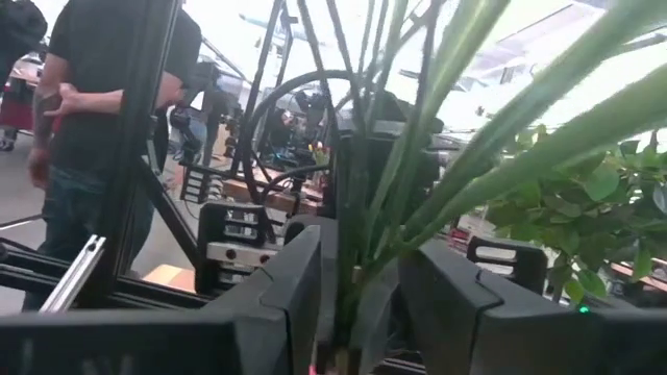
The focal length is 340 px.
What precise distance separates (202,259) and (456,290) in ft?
0.51

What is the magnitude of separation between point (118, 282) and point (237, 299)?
1.847 feet

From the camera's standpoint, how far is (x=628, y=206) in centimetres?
33.3

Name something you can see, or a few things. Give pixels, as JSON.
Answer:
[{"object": "person", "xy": [94, 115]}]

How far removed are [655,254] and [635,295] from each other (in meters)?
3.52

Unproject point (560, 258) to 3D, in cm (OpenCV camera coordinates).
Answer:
(25.2, 8.1, 37.1)

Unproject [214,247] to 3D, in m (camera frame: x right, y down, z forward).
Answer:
(-0.066, 0.034, 0.188)

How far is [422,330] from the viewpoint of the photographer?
87 mm

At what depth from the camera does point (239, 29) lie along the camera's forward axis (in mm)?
2804

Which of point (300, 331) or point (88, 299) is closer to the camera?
point (300, 331)

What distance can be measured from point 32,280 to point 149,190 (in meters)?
0.22

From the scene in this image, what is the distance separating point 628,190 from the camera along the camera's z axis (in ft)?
1.08

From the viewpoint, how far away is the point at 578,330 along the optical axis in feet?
0.13

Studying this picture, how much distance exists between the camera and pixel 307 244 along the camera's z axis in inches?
3.46

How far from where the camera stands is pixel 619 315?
37 millimetres

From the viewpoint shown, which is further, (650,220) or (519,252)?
(650,220)

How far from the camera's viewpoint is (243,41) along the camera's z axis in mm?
2812

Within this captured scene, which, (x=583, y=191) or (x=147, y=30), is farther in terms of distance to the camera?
(x=147, y=30)
